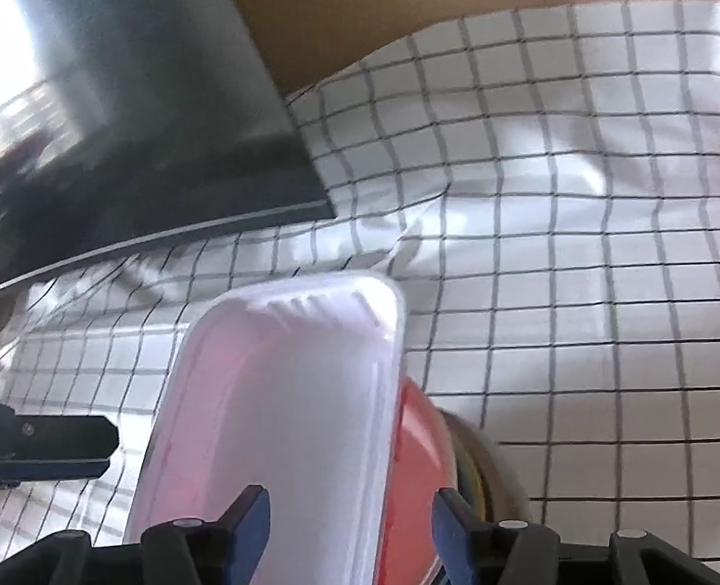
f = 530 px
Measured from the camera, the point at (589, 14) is 0.370 metres away.
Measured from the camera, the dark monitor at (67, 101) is 0.392 metres away.
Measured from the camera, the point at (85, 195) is 0.467 metres away.
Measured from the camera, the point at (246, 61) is 0.337 metres away.
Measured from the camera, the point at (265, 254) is 0.530 metres away.
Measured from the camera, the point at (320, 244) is 0.508 metres away.
